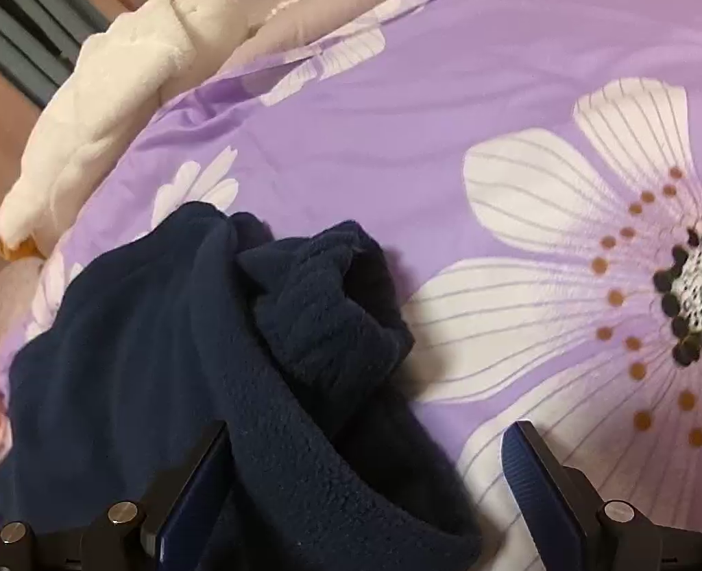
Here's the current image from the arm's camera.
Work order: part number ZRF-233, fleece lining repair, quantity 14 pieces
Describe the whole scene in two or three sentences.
A dark navy fleece garment or cloth lies bunched up on purple bedding printed with big white flowers. A fluffy cream-colored item sits at the upper left. The two jaws of a gripper reach in from the bottom edge.

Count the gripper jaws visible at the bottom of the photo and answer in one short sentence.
There are two gripper jaws visible.

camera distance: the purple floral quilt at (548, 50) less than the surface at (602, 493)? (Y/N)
N

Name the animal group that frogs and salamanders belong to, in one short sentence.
Frogs and salamanders are amphibians.

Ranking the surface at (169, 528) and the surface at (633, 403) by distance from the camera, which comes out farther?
surface at (633, 403)

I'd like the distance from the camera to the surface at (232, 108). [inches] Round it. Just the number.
18

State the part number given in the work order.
The part number is ZRF-233.

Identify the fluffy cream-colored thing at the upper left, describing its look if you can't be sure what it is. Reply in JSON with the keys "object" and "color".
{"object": "soft, fluffy plush-like item", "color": "cream"}

